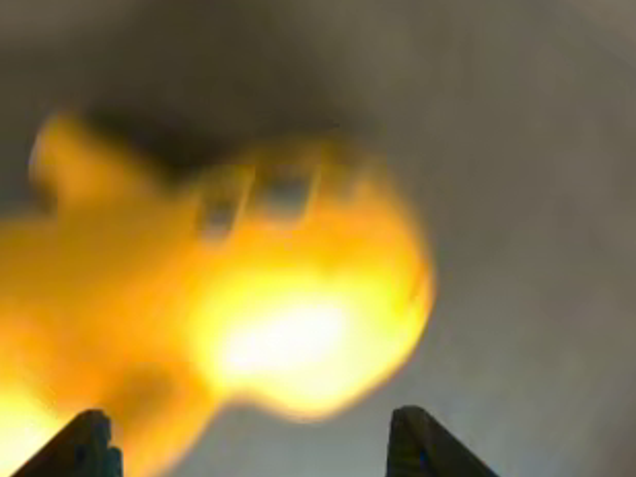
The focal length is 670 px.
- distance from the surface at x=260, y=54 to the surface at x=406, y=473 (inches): 5.9
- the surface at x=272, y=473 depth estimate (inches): 8.6
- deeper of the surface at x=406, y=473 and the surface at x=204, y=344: surface at x=204, y=344
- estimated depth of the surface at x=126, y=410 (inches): 6.2
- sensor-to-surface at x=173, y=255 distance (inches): 6.1
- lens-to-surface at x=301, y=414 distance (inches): 8.6
